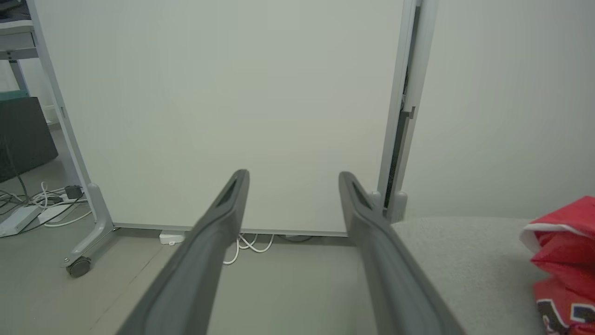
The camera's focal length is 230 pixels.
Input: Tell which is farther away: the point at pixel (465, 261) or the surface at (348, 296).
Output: The surface at (348, 296) is further.
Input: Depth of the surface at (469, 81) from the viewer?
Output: It's about 56.3 centimetres away.
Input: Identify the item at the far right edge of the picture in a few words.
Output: Red item with white parts
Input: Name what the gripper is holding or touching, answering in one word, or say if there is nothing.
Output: Nothing
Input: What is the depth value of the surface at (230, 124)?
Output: Its depth is about 65.3 centimetres.
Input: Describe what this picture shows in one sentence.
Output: Two grey gripper fingers point toward a large white board on a wheeled frame, with cables on the floor behind it and a red item on a light grey surface at the right.
